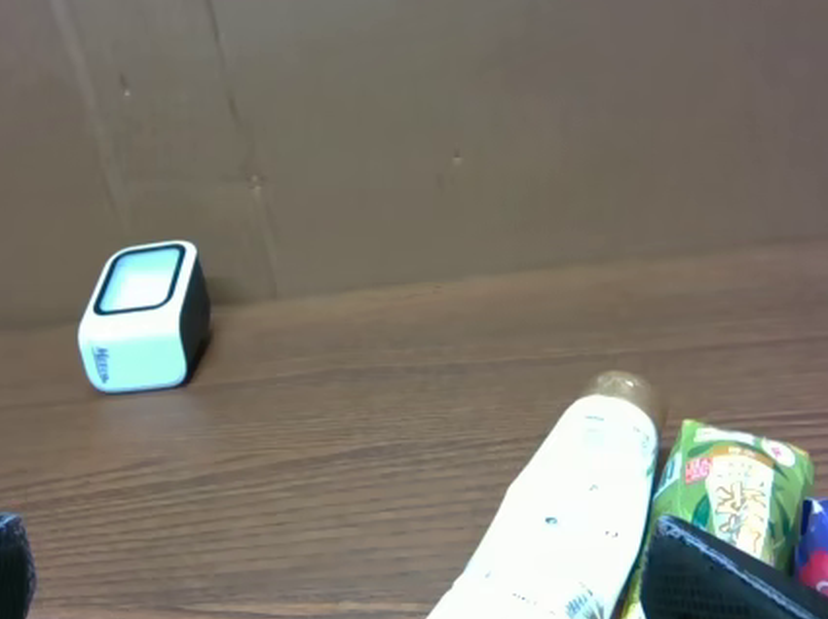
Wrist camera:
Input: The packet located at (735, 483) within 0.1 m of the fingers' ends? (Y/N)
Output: N
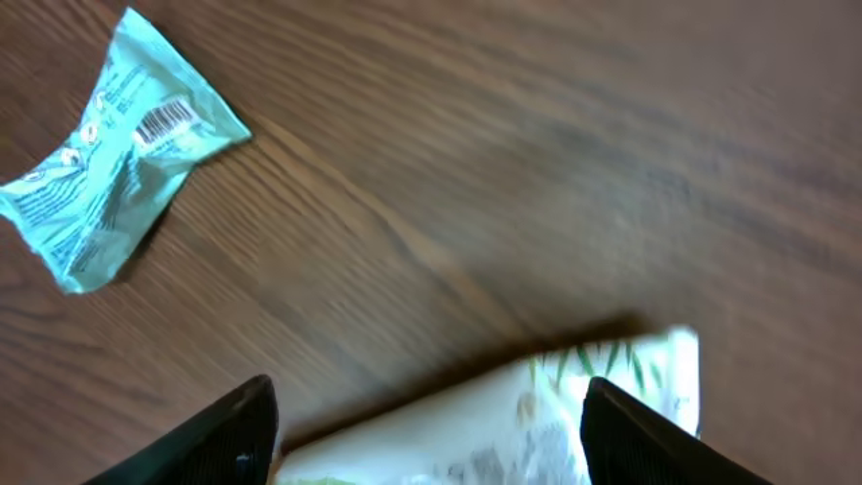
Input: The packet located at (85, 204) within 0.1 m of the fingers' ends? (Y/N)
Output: N
